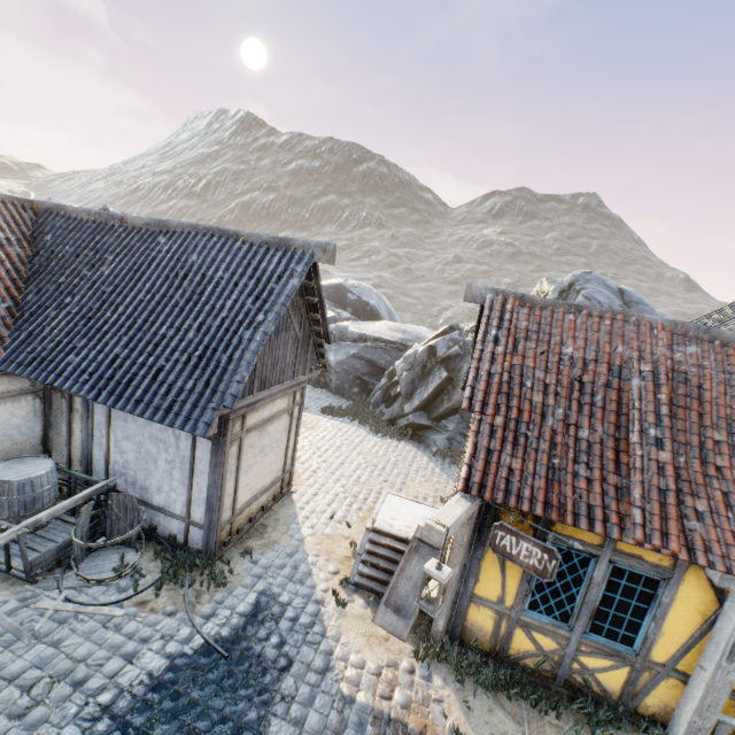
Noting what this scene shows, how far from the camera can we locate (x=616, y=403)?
18.6ft

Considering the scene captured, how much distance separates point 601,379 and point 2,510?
10.2m

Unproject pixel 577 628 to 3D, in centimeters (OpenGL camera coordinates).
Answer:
(309, -385, -541)

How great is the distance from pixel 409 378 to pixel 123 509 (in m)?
10.9

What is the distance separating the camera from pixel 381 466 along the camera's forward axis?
1180 cm

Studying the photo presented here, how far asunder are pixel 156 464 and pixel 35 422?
8.93 ft

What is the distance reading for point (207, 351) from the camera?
6125 millimetres

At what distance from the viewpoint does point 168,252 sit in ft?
24.4

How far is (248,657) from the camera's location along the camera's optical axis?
534 cm

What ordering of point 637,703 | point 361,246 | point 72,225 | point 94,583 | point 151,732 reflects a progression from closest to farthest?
1. point 151,732
2. point 637,703
3. point 94,583
4. point 72,225
5. point 361,246

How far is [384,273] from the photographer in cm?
6281

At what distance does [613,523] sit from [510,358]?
8.86 feet

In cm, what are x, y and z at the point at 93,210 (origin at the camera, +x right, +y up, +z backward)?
(-620, 355, -831)

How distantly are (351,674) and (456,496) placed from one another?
3.08m

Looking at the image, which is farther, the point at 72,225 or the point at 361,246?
the point at 361,246

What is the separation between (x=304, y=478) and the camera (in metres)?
10.3

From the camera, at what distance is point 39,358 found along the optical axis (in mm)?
6398

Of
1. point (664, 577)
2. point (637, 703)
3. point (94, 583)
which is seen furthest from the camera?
point (94, 583)

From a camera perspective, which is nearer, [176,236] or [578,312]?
[578,312]

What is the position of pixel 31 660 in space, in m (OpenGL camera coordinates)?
(-4.40, -3.85, -4.82)

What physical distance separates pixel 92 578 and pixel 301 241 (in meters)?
6.74

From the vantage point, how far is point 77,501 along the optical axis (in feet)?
20.9

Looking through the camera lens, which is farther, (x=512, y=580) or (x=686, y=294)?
(x=686, y=294)
